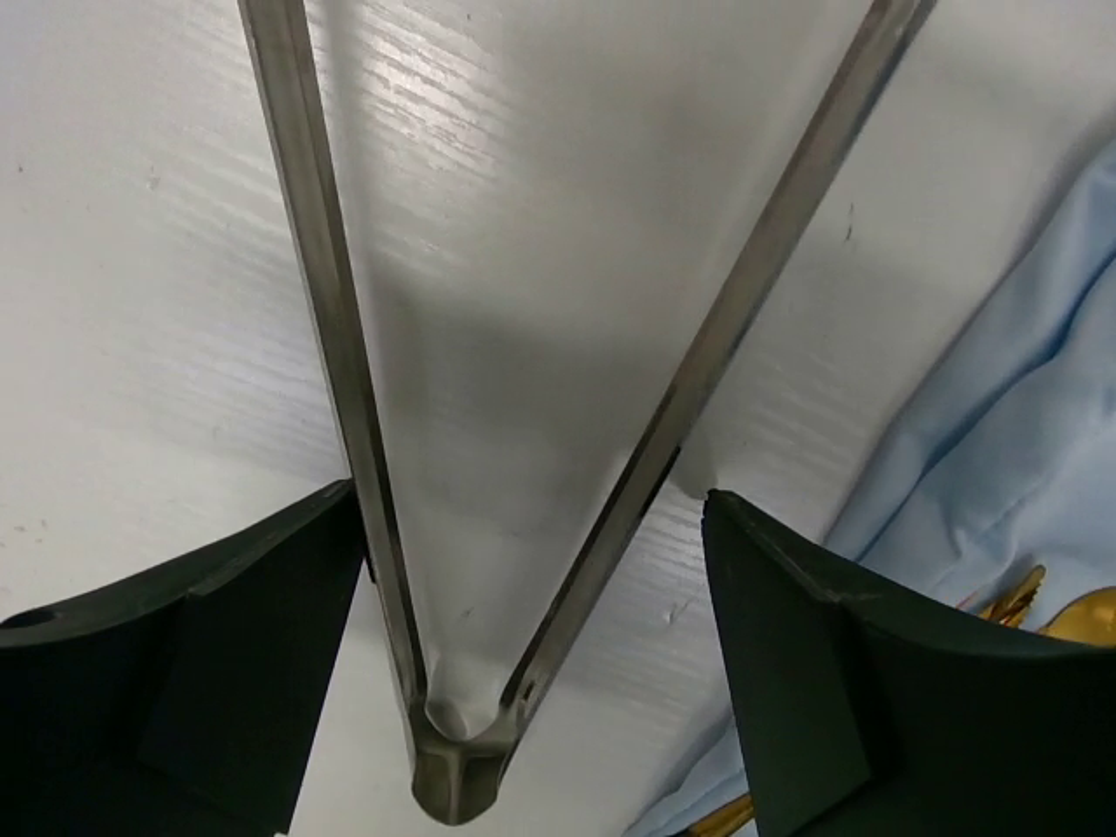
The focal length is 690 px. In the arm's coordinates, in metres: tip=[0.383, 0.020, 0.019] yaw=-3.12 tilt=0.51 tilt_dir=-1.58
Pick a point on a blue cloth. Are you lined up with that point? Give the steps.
Blue cloth: at (989, 480)
Going straight down, the gripper lands at: (530, 490)
Gap right in the image ≈ 0.091 m
Gap up in the image ≈ 0.012 m
Image right, in the arm's axes = (cos(yaw), sin(yaw)) = (cos(-3.12), sin(-3.12)) = (-1.000, -0.022)
Image up, in the arm's axes = (-sin(yaw), cos(yaw)) = (0.022, -1.000)
Move = gap right × image right + gap up × image up = 0.091 × (-1.000, -0.022) + 0.012 × (0.022, -1.000) = (-0.091, -0.014) m
New position = tip + move = (0.383, 0.020) + (-0.091, -0.014) = (0.292, 0.006) m
Distance to move = √((-0.091)² + (-0.014)²) = 0.092 m
Lined up (within 0.02 m)? 0.092 ≥ 0.02, so no
